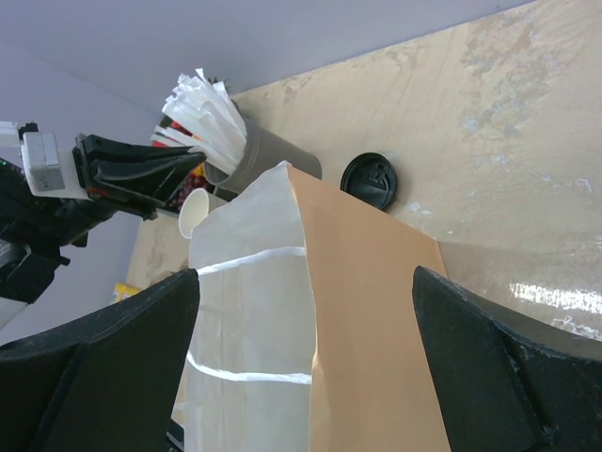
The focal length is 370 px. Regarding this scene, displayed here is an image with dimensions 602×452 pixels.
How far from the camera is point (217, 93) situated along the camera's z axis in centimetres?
47.0

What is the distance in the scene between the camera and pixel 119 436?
87 mm

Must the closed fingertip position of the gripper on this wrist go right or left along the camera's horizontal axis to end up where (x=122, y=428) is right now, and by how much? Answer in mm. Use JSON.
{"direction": "left", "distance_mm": 43}

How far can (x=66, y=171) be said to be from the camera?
1.195ft

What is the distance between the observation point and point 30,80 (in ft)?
2.80

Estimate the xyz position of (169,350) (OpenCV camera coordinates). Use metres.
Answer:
(-0.044, 0.038, 0.117)

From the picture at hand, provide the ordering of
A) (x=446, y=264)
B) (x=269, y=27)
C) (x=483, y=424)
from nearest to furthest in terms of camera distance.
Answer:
(x=483, y=424)
(x=446, y=264)
(x=269, y=27)

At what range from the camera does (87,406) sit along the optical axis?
0.07 meters

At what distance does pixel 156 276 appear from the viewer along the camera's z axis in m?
0.90

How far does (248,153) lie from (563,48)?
0.39 metres

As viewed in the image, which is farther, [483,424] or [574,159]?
[574,159]

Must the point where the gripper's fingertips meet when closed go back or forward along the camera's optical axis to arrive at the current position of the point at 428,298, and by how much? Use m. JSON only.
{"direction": "back", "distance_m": 0.019}

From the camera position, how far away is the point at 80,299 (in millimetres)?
949

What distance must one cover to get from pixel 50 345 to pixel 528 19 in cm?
55.4

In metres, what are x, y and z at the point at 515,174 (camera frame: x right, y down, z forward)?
(0.231, -0.064, 0.409)

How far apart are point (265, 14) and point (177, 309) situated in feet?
1.85

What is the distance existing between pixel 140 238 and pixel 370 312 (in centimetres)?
89.2

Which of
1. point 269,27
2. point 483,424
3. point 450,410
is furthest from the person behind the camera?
point 269,27

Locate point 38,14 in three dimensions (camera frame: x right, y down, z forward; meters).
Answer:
(-0.513, -0.411, 0.694)

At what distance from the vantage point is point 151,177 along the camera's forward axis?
16.13 inches

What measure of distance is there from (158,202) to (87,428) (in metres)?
0.40

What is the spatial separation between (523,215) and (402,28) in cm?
32.2

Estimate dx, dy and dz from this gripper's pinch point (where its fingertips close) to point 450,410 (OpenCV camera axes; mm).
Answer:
(44, 36, -39)

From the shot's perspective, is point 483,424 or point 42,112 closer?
point 483,424

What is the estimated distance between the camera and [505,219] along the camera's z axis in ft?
1.33

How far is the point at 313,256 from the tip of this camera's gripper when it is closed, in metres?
0.09

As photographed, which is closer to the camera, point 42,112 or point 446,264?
point 446,264
